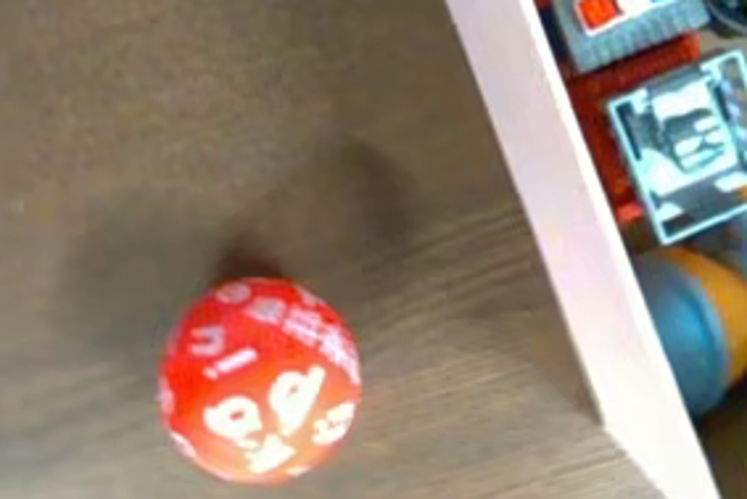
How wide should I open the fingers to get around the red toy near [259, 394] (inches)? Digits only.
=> 2.4
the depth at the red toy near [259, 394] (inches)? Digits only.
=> 10.0
